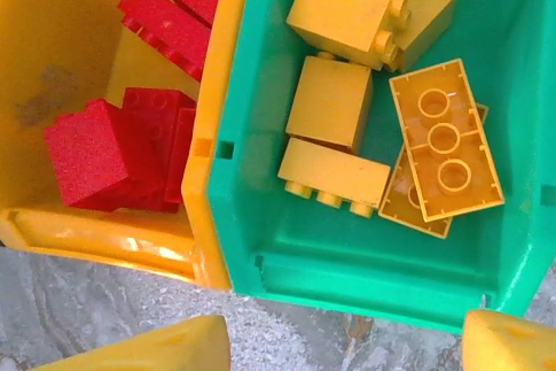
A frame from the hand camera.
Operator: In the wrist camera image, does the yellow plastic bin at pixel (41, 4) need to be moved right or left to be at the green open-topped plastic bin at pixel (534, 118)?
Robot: right
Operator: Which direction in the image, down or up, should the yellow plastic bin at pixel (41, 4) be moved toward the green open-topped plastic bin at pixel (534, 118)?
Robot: down
